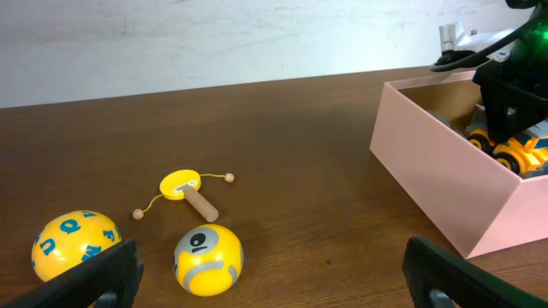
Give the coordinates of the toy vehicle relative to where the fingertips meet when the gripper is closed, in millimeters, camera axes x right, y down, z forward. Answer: (260, -35, 192)
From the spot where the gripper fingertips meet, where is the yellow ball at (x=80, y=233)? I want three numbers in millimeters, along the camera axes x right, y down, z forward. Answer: (-157, 31, 128)
